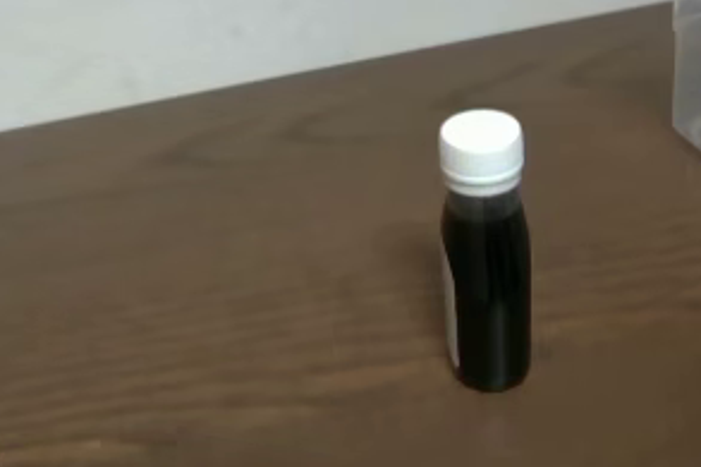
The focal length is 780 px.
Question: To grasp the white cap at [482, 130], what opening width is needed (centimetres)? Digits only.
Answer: 2.9

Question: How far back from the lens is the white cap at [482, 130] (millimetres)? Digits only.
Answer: 279

